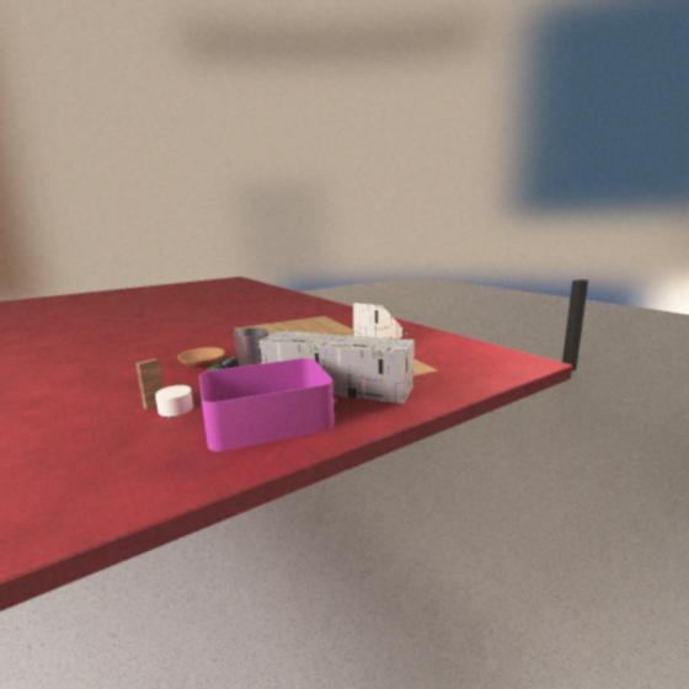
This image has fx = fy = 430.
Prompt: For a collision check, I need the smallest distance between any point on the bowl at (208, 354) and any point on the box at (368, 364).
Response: Around 14 centimetres.

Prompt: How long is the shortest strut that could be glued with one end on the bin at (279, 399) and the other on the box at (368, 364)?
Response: Around 2 centimetres.

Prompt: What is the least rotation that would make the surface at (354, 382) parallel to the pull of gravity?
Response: Around 0 deg.

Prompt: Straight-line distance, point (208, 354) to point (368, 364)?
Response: Around 40 centimetres.

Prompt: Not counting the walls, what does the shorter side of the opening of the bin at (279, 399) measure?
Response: Around 12 centimetres.

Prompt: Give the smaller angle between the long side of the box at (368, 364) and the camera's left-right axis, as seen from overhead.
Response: Around 20 deg.

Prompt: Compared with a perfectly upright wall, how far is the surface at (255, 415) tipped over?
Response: Around 0 deg.

